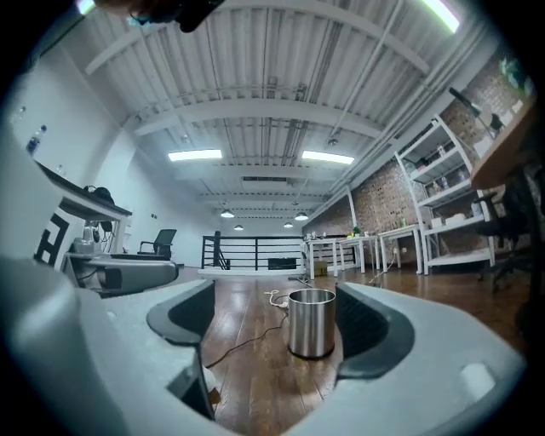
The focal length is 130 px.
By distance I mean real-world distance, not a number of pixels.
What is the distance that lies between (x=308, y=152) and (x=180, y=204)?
4.00 meters

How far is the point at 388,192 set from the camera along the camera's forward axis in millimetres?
2347

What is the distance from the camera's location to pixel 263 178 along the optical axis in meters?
3.94

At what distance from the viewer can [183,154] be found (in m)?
2.01

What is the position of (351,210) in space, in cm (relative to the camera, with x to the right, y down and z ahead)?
(242.4, -24.6, 373.8)

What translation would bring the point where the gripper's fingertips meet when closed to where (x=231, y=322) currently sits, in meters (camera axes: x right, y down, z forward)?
(-0.308, 0.691, 0.637)

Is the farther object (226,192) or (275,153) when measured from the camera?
(226,192)

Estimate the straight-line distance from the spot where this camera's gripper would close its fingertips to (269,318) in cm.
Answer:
101.9

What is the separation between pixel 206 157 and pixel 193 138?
0.76 meters

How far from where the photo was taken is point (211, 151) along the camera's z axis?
6.819 ft

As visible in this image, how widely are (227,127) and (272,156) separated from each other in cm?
133.9

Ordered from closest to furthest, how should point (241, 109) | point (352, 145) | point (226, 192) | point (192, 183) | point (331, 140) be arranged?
point (241, 109)
point (331, 140)
point (352, 145)
point (192, 183)
point (226, 192)

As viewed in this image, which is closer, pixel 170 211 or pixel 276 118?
pixel 276 118

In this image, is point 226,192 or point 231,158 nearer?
point 231,158

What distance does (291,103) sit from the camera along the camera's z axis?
66.92 inches

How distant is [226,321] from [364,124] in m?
3.40

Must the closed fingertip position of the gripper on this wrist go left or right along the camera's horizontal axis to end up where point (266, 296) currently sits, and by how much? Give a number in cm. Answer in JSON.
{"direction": "left", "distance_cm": 9.9}

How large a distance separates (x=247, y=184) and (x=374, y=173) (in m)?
3.57

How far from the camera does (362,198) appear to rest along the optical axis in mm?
3260

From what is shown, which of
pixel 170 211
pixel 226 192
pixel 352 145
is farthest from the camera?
pixel 226 192

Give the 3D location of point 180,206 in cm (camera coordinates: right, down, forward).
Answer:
(-304.9, -38.4, 355.4)

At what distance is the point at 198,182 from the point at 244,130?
2.66m

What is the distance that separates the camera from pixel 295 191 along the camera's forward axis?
493.0cm

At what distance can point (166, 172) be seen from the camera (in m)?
2.81

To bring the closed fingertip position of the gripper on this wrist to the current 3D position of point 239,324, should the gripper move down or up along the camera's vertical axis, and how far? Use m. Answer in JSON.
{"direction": "down", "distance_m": 0.688}

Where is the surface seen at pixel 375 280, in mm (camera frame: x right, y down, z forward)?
(1481, 923, 1508)

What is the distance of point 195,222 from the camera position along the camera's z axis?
14.717 ft
